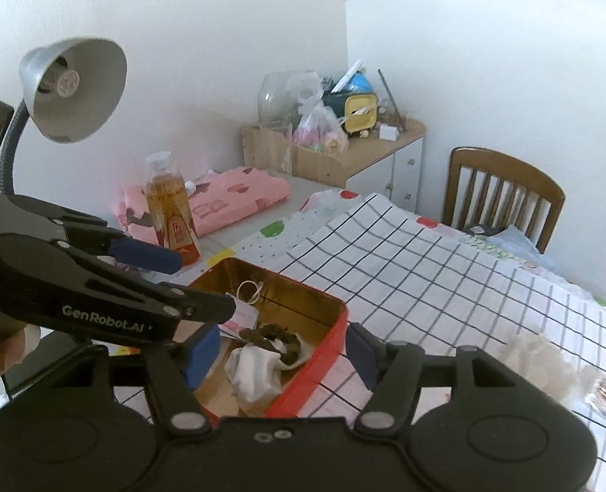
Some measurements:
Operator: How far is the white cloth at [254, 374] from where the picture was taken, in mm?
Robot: about 282 mm
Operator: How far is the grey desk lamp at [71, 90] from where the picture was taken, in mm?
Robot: about 288 mm
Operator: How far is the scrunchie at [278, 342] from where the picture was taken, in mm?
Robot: about 359 mm
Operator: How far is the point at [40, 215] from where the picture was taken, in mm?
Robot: about 147 mm
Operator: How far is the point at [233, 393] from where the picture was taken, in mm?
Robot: about 279 mm
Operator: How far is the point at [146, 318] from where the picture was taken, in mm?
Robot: about 113 mm
